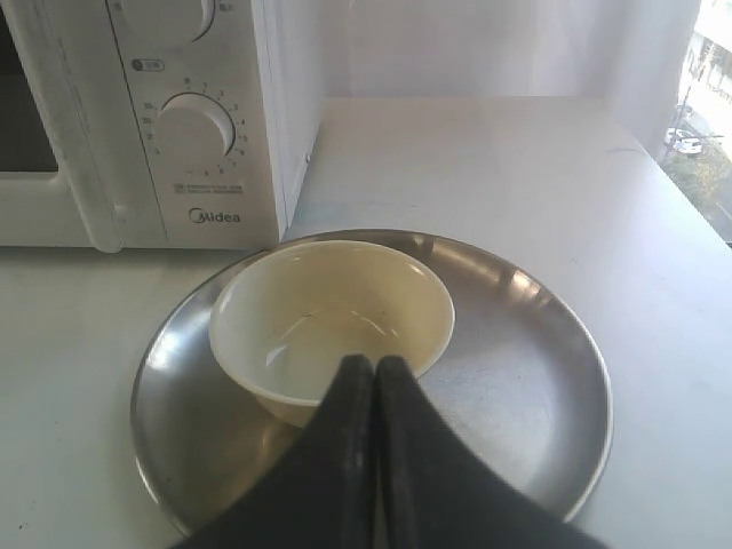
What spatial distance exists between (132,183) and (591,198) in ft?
1.330

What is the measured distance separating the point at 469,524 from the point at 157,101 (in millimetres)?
345

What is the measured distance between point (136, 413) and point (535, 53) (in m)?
0.655

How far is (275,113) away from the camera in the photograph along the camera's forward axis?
39.9 cm

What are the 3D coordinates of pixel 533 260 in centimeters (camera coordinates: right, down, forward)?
(13.5, 0.7, 45.0)

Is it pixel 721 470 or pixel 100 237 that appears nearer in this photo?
pixel 721 470

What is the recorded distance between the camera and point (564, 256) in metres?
0.456

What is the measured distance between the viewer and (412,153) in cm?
61.8

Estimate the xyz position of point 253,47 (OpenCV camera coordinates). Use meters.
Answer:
(-0.066, -0.121, 0.336)

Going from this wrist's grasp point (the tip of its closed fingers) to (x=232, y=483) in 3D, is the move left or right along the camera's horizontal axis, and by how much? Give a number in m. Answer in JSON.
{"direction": "left", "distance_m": 0.063}

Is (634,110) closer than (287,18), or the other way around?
(287,18)

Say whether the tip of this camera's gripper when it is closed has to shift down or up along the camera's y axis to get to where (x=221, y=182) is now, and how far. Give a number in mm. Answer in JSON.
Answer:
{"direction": "up", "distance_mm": 80}

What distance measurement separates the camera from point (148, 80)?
1.129ft

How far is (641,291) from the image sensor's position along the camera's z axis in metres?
0.419

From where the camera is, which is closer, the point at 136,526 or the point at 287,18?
the point at 136,526

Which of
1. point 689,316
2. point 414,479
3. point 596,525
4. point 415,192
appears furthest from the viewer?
point 415,192

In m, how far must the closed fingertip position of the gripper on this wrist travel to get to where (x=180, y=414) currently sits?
0.214

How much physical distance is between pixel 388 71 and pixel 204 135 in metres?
0.459

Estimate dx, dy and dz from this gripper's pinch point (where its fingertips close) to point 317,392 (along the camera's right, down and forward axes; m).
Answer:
(-0.026, 0.048, 0.201)

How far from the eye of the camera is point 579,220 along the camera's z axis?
505mm

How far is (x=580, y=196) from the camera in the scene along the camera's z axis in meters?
0.542

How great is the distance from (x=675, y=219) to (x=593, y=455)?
313 mm

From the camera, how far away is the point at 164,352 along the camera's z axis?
1.089 feet

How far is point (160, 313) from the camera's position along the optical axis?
0.395 meters

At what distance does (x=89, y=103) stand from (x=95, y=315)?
14.2 cm

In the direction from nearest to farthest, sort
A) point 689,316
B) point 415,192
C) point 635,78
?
point 689,316 → point 415,192 → point 635,78

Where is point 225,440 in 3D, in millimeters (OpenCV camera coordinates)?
(-72, 98, 293)
